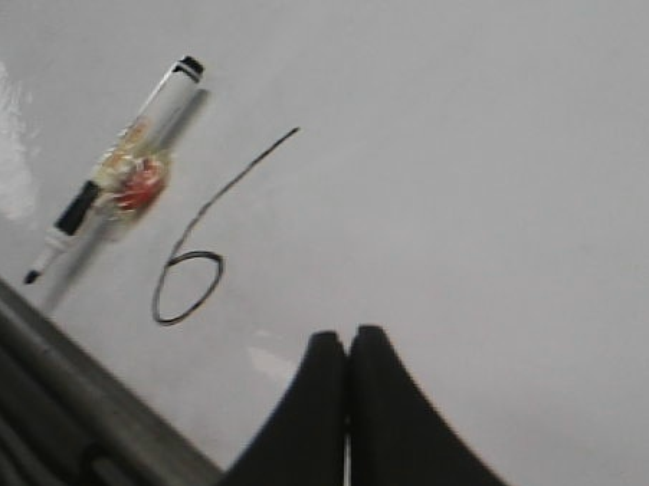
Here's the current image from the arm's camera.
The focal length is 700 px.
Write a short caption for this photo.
Marker beside a hand-drawn mark

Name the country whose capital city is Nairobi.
Nairobi is the capital of Kenya.

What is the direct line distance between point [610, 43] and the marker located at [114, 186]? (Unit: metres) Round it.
~0.25 m.

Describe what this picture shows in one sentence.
A black-tipped marker with something red and clear tape attached to it lies on a white surface beside a handwritten 6-like mark, with dark gripper fingers at the bottom and a dark bar in the lower-left corner.

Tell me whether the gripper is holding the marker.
No, the marker is lying on the surface away from the gripper.

